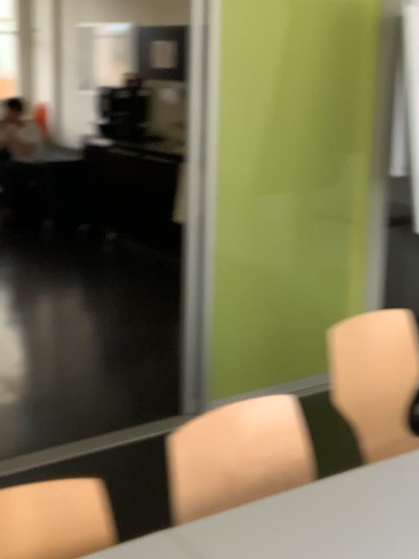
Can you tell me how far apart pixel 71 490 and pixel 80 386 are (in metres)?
2.71

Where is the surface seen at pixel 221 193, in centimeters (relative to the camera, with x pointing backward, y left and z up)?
(-400, -6, 38)

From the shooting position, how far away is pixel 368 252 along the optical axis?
459 cm

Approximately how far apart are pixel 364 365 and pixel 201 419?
95 cm

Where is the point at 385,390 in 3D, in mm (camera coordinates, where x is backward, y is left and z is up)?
(-2910, -564, -354)

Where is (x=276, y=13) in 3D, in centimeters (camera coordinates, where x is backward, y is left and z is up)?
(-394, -30, 118)

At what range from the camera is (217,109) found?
3.90m

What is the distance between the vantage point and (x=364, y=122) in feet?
14.3

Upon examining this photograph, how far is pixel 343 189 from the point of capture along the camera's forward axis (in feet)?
14.5

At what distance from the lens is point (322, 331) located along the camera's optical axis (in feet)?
14.8

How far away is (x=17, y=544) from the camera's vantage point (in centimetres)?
171

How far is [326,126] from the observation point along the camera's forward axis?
13.9ft

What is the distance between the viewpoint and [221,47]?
12.5 ft

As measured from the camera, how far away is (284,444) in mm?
2205
